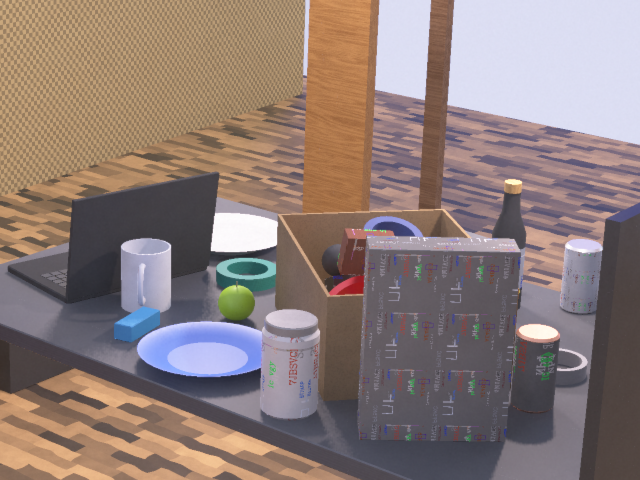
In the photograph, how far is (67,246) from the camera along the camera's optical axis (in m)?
2.959

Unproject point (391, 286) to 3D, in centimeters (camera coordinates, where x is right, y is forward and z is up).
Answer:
(10.0, 213.5, -6.5)

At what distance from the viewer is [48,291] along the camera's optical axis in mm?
2711

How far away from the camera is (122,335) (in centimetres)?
252.1

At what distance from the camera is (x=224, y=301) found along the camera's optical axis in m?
2.602

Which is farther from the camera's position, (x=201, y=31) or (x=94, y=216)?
(x=201, y=31)

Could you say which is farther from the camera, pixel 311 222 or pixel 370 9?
pixel 370 9

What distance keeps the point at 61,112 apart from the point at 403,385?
4.432 m

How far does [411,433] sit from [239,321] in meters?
0.515

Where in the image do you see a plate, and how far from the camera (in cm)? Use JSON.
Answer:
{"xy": [203, 349], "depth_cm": 249.4}

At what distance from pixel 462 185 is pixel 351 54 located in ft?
6.518

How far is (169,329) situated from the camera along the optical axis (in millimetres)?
2530

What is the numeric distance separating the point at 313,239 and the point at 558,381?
0.513 m

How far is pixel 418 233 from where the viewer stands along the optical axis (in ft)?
8.474

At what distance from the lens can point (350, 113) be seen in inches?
185.63

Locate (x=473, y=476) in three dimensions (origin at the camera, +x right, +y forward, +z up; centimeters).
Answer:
(21.2, 211.6, -32.7)

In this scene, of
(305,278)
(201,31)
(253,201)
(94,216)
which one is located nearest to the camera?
(305,278)

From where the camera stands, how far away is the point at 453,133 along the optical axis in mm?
7374
